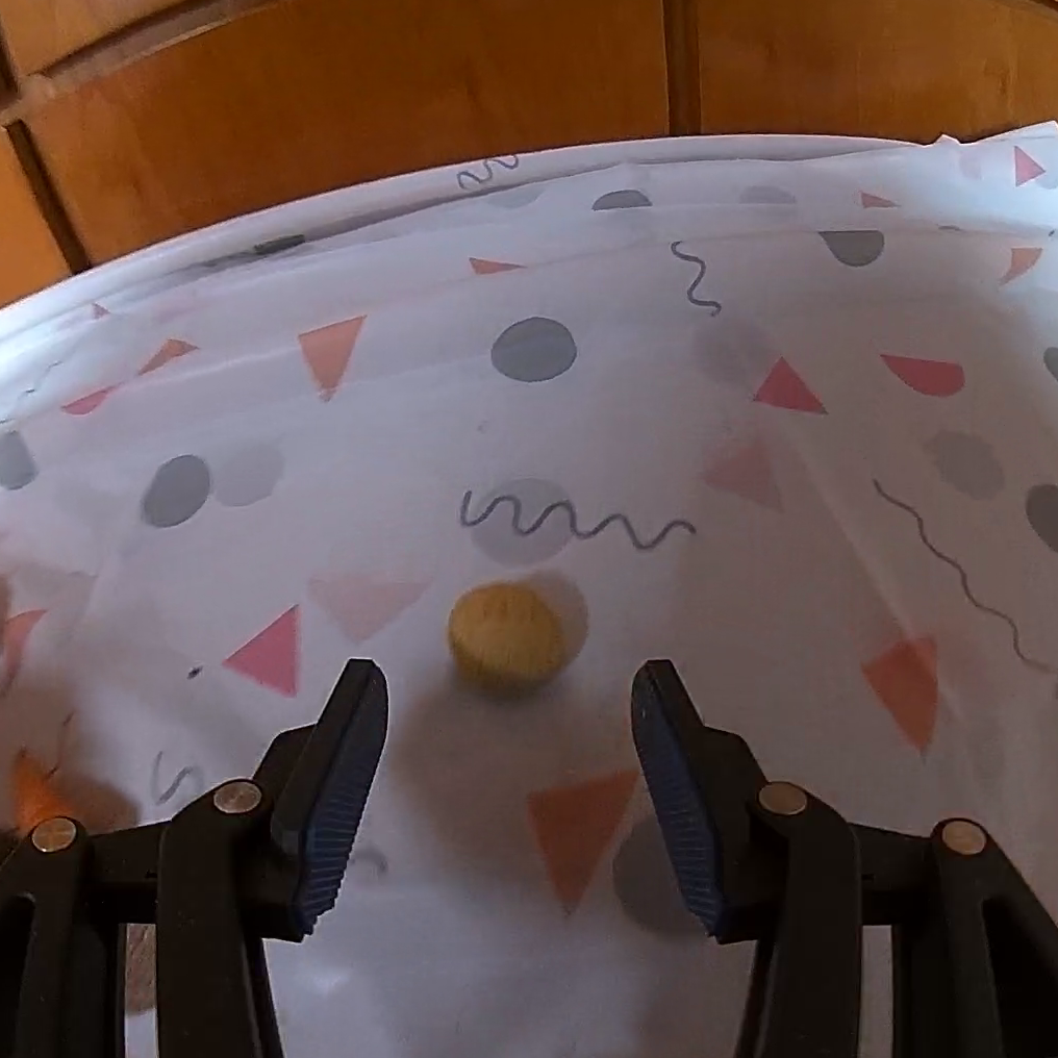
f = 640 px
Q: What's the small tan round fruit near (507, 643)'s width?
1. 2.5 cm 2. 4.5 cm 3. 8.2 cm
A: 1
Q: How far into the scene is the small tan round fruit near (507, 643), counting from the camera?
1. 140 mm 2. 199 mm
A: 1
